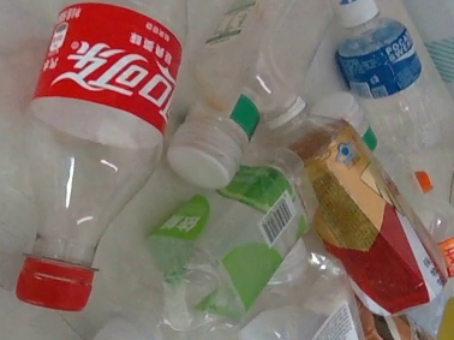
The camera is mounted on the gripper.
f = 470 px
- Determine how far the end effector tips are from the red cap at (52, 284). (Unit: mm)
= 111
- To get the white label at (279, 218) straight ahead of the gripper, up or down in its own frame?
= down
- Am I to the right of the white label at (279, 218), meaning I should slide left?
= no
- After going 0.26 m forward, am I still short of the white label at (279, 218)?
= no
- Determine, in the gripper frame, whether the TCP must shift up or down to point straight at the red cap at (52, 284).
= down
